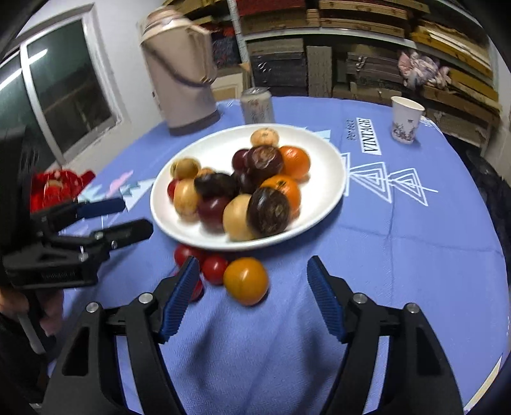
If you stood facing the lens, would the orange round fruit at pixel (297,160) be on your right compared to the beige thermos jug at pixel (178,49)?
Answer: no
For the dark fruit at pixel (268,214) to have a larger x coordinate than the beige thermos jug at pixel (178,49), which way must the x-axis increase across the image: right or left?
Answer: right
